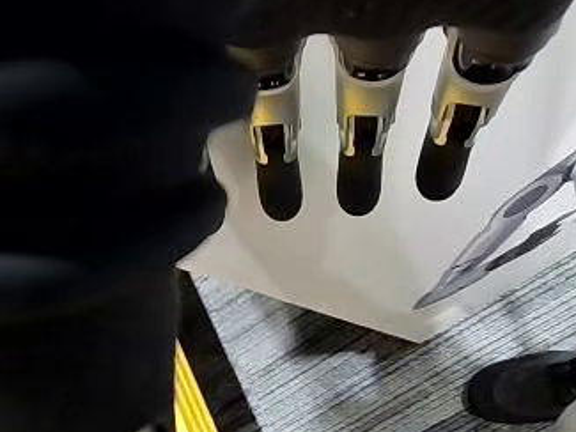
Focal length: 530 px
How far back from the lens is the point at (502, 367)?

The depth is 48.6 cm.

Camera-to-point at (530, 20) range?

It's roughly 7.8 cm from the lens.

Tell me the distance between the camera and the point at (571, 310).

Roughly 48.4 cm from the viewpoint.

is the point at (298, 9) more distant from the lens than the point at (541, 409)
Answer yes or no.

no

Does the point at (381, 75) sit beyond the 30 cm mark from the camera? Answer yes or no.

no

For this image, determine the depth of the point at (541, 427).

That's 47.2 cm.

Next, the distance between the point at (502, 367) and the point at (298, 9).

Somewhere around 49.4 cm.

